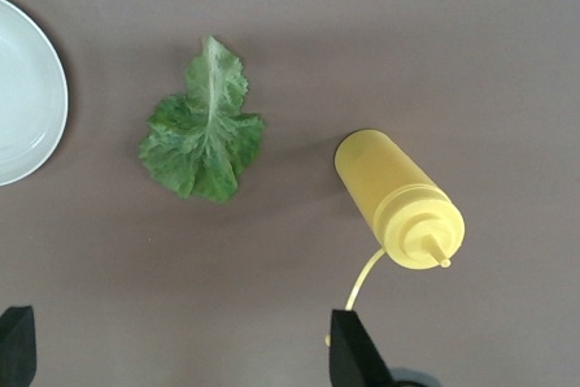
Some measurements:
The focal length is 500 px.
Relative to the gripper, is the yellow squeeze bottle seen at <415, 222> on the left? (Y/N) N.
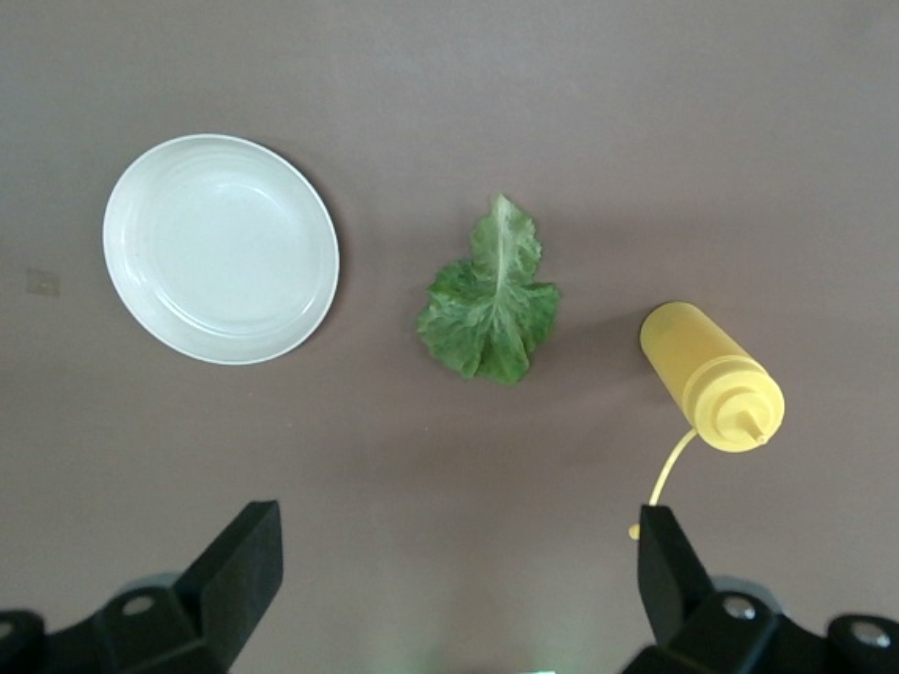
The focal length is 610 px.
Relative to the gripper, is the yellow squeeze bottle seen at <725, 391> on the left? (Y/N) N.
